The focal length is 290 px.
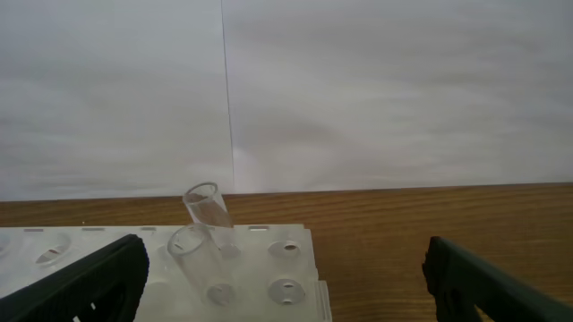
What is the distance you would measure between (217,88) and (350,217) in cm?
18.6

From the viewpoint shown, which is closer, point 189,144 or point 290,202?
point 189,144

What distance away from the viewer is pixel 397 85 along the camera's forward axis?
284mm

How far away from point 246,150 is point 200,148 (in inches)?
1.88

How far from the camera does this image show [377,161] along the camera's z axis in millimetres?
330

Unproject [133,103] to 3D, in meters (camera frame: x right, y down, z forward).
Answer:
(-0.141, -0.057, 0.272)

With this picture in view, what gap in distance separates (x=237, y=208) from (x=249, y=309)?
183 millimetres

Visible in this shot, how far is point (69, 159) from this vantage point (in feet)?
0.977

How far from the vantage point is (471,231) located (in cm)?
29.5

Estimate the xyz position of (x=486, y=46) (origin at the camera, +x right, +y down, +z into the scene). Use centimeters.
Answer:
(18.8, -10.9, 27.1)

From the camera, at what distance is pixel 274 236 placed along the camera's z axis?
16.6cm

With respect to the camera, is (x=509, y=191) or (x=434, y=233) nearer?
(x=434, y=233)

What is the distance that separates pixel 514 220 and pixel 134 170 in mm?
407

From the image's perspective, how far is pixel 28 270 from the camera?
0.457 feet

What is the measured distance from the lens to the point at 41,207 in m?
0.312

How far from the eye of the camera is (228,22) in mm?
243

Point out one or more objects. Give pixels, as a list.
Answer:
- test tubes (208, 215)

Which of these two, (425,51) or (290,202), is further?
(290,202)
